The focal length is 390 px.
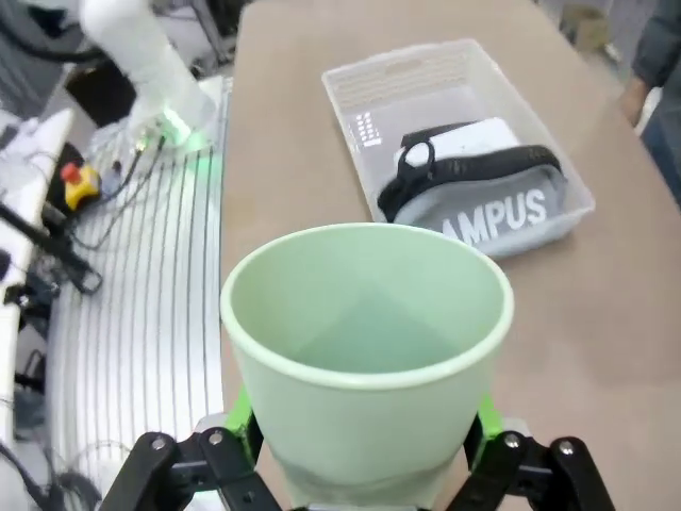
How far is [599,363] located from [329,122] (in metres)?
0.448

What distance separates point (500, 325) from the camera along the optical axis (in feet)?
0.276

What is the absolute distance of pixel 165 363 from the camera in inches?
22.08

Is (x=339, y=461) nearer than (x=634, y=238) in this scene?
Yes

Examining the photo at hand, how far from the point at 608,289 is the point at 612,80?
2039 millimetres

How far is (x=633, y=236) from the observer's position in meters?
0.360

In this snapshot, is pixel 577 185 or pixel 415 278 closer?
pixel 415 278

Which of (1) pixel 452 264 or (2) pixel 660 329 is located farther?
(2) pixel 660 329

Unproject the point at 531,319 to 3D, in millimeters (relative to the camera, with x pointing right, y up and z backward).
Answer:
(191, -54, -352)

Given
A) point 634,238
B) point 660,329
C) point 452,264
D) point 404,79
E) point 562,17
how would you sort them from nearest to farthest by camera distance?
1. point 452,264
2. point 660,329
3. point 634,238
4. point 404,79
5. point 562,17

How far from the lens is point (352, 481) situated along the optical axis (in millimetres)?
92

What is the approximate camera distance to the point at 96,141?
33.71 inches

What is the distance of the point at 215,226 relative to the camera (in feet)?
2.135

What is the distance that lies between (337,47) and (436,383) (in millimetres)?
647

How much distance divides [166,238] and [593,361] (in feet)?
2.249

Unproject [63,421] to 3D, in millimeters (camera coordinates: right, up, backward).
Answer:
(-526, -293, -548)

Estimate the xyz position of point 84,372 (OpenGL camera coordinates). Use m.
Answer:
(-0.476, -0.196, -0.582)

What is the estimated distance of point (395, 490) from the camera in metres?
0.096

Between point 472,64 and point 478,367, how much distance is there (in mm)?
499

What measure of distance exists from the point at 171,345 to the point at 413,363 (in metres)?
0.530

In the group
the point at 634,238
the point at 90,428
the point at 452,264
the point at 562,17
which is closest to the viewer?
the point at 452,264

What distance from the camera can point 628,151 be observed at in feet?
1.326

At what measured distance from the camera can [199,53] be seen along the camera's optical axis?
6.776 feet
